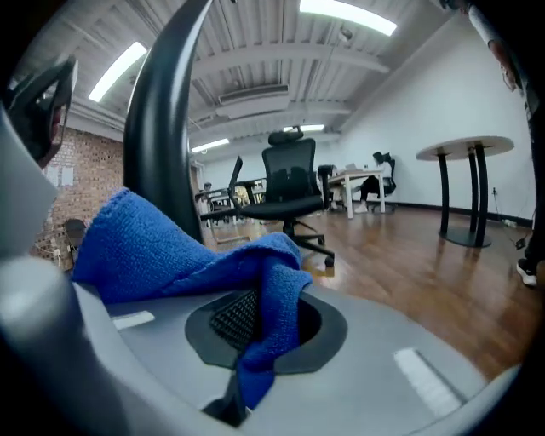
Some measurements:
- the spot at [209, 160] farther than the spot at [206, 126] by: 1.65 meters
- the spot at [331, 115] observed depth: 3.43 meters
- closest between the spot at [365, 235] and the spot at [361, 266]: the spot at [361, 266]
